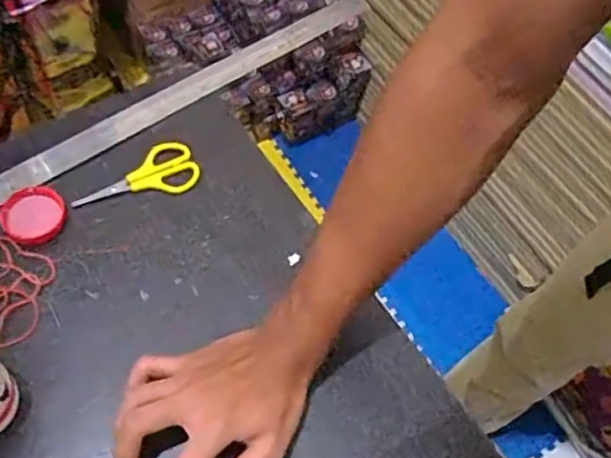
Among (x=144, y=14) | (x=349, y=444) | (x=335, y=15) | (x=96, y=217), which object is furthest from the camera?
(x=144, y=14)

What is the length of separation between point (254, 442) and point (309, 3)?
1.096 m

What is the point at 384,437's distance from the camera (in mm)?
517

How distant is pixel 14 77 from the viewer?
4.123 feet

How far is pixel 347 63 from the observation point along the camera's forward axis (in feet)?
4.544

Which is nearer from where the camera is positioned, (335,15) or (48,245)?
(48,245)

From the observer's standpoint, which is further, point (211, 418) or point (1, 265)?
point (1, 265)

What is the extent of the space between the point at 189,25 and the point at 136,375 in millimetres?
1193

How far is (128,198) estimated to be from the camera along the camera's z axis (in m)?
0.588

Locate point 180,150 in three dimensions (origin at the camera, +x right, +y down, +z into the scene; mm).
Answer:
(-116, -72, 612)

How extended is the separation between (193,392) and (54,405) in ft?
0.394

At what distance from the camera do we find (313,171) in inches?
56.62

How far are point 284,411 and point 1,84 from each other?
1.047 m

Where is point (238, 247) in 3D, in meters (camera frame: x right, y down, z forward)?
(-0.058, 0.016, 0.572)

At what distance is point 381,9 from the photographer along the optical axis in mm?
1326

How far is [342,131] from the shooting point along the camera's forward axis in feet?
4.901

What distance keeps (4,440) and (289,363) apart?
0.721 feet

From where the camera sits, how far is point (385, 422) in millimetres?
523

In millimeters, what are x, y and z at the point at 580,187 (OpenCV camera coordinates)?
(420, -63, 1037)

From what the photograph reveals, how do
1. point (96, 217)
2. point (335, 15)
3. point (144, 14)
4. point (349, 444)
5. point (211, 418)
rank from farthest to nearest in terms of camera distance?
1. point (144, 14)
2. point (335, 15)
3. point (96, 217)
4. point (349, 444)
5. point (211, 418)

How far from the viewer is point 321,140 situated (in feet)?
4.859

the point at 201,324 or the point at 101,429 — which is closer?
the point at 101,429

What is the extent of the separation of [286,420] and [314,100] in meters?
1.032
